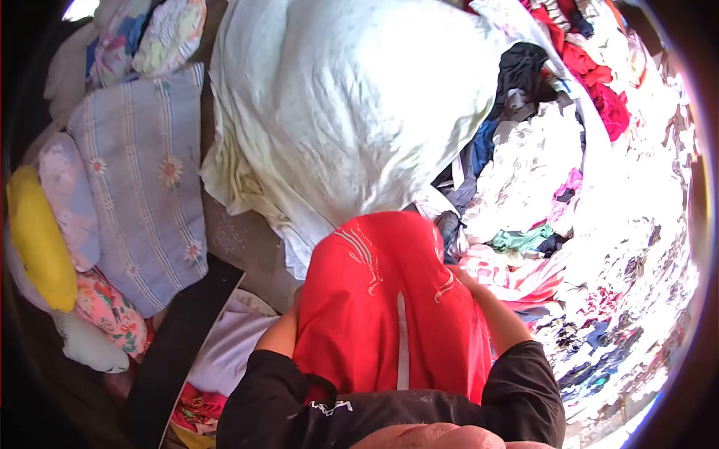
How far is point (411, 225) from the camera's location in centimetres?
66.1

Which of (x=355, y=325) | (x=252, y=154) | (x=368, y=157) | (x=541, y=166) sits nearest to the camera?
(x=355, y=325)

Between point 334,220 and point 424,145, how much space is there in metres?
0.522

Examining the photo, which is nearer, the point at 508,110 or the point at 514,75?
the point at 514,75

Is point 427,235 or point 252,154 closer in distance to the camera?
point 427,235

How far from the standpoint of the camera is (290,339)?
51.1 cm

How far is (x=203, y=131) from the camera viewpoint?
103.9 centimetres

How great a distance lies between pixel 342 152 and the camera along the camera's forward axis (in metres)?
0.926

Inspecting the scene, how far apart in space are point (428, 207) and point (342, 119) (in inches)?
19.50

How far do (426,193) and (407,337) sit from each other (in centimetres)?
54.2

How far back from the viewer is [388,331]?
1.739ft

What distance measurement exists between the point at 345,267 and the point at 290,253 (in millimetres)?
670

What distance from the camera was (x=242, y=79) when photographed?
32.41 inches

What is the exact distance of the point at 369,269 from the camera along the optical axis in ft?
2.142

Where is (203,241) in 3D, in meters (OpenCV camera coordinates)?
(-1.013, 0.187, 1.289)

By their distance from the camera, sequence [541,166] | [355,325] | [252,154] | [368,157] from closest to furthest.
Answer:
[355,325]
[541,166]
[368,157]
[252,154]

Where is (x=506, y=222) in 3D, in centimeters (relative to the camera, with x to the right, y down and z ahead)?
(62.5, 3.8, 80.1)

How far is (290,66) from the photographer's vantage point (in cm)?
71.2

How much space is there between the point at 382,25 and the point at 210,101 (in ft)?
3.128

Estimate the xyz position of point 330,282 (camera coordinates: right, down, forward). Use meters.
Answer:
(-0.067, 0.188, 0.602)

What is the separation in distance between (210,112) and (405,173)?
1.062 metres

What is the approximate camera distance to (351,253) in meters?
0.679

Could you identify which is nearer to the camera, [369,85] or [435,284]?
[435,284]
